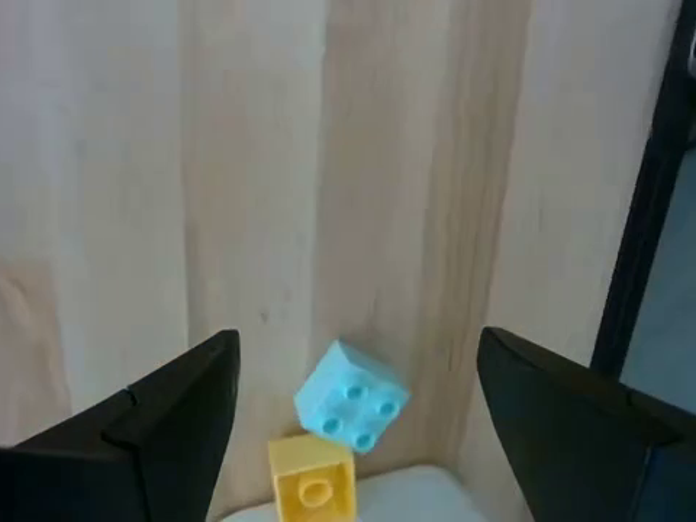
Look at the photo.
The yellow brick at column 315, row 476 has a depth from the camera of nineteen centimetres.
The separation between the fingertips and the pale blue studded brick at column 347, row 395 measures seven centimetres.
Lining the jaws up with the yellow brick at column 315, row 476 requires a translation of one centimetre left and nine centimetres down.
